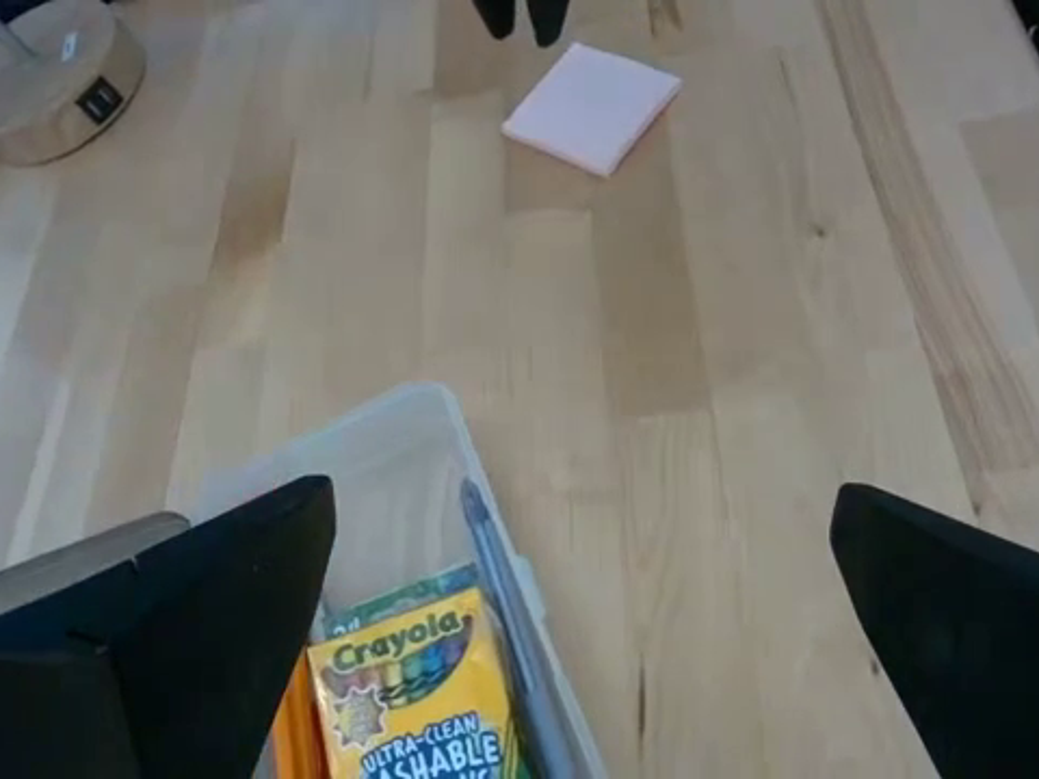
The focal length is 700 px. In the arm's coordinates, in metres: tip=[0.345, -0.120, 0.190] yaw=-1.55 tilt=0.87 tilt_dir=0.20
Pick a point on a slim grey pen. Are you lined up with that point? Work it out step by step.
Slim grey pen: at (496, 589)
Going straight down, the gripper lands at: (652, 680)
Offset right in the picture ≈ -0.061 m
Offset up in the picture ≈ 0.037 m
Picture right, in the arm's axes = (cos(yaw), sin(yaw)) = (cos(-1.55), sin(-1.55)) = (0.021, -1.000)
Picture up, in the arm's axes = (-sin(yaw), cos(yaw)) = (1.000, 0.021)
Move = offset right × picture right + offset up × picture up = -0.061 × (0.021, -1.000) + 0.037 × (1.000, 0.021) = (0.036, 0.062) m
Target = tip + move = (0.345, -0.120) + (0.036, 0.062) = (0.381, -0.058) m
Length of the move = √(0.036² + 0.062²) = 0.072 m
Lined up (within 0.02 m)? 0.072 ≥ 0.02, so no
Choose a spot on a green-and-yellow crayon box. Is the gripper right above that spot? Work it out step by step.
Green-and-yellow crayon box: at (408, 697)
Going straight down, the gripper lands at: (652, 680)
Offset right in the picture ≈ -0.089 m
Offset up in the picture ≈ -0.008 m
Picture right, in the arm's axes = (cos(yaw), sin(yaw)) = (cos(-1.55), sin(-1.55)) = (0.021, -1.000)
Picture up, in the arm's axes = (-sin(yaw), cos(yaw)) = (1.000, 0.021)
Move = offset right × picture right + offset up × picture up = -0.089 × (0.021, -1.000) + (-0.008) × (1.000, 0.021) = (-0.010, 0.089) m
Target = tip + move = (0.345, -0.120) + (-0.010, 0.089) = (0.335, -0.031) m
Length of the move = √((-0.010)² + 0.089²) = 0.090 m
Lined up (within 0.02 m)? 0.090 ≥ 0.02, so no
